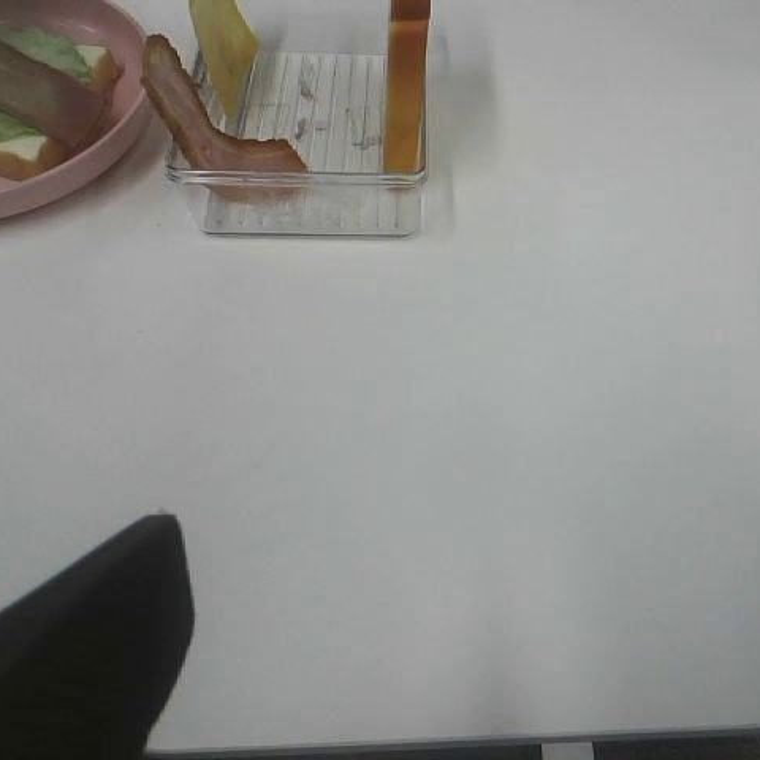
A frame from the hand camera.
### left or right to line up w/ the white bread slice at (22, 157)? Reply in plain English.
left

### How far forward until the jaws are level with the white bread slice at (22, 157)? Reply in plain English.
I'd say 34.6 centimetres.

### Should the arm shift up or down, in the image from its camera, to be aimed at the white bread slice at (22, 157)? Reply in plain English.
Head up to aim at the white bread slice at (22, 157).

